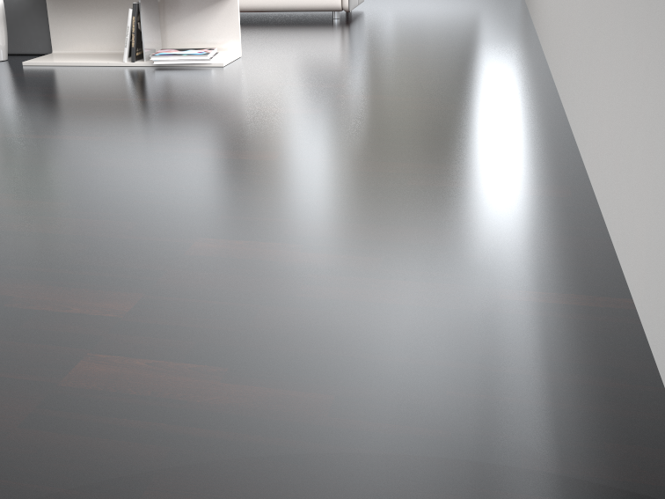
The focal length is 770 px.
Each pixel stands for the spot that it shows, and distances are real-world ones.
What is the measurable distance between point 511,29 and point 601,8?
278 cm

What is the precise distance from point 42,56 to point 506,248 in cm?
294

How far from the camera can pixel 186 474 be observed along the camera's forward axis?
853mm

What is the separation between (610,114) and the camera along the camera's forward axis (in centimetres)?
151

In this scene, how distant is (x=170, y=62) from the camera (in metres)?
3.34

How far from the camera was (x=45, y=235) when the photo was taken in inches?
59.2

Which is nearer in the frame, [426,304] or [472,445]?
[472,445]

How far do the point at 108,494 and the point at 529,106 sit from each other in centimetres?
200

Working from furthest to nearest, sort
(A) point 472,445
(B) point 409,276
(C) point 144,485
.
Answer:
(B) point 409,276, (A) point 472,445, (C) point 144,485

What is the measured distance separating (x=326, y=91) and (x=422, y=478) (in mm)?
2107

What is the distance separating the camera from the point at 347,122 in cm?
232

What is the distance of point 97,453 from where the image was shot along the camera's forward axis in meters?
0.89

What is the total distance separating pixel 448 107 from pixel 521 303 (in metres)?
1.39

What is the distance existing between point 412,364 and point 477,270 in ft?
1.08

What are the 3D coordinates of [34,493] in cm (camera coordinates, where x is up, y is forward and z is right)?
(-25, 83, -31)

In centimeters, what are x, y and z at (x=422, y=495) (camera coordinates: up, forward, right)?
(-25, 82, 9)

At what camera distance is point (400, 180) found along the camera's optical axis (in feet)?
5.87

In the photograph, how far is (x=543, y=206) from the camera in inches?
63.5

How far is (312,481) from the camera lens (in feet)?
2.76

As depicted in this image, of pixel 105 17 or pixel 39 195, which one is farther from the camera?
pixel 105 17

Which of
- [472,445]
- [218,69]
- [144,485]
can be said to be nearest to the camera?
[144,485]

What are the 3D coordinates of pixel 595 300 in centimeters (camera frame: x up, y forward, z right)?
(-8, 122, 40)

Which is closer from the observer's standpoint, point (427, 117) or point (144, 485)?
point (144, 485)
